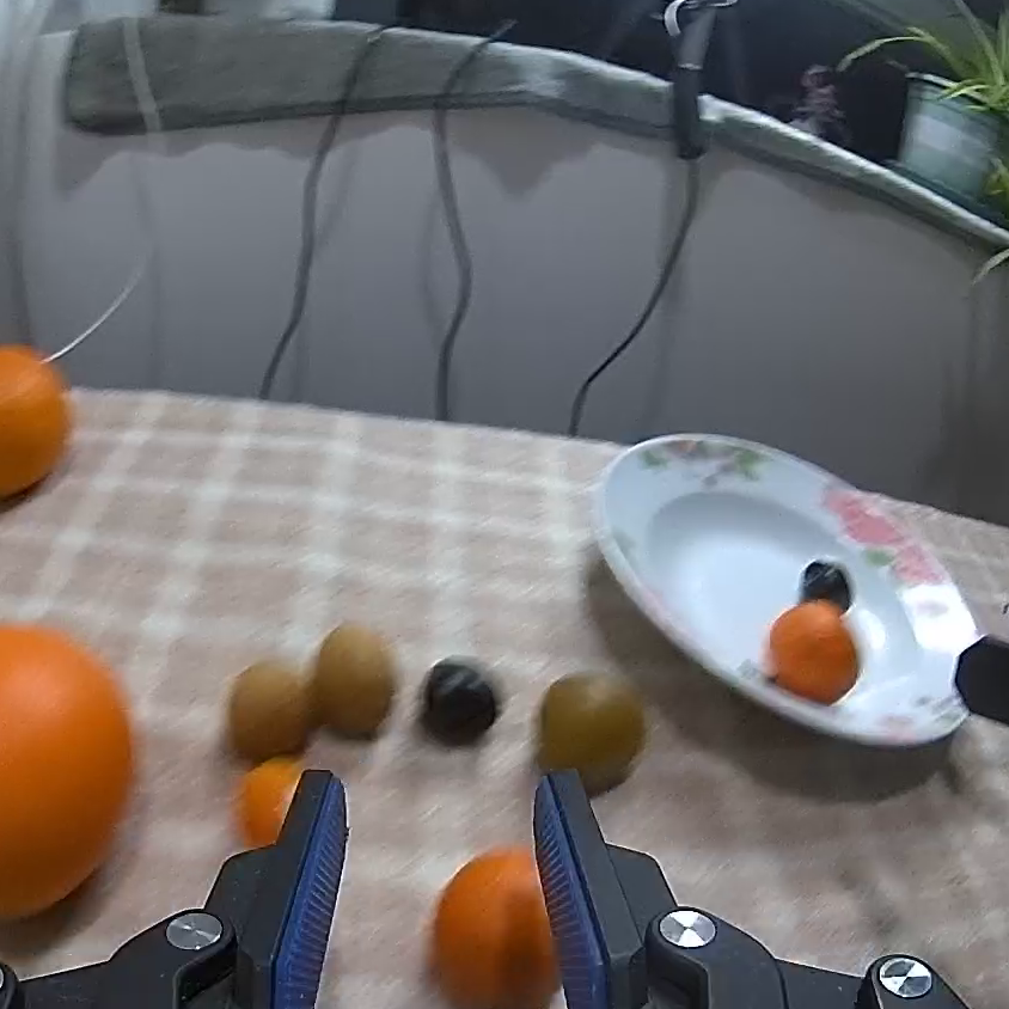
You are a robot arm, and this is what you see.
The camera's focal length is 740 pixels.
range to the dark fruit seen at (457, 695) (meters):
0.213
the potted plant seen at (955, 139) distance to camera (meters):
0.427
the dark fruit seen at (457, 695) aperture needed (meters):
0.023
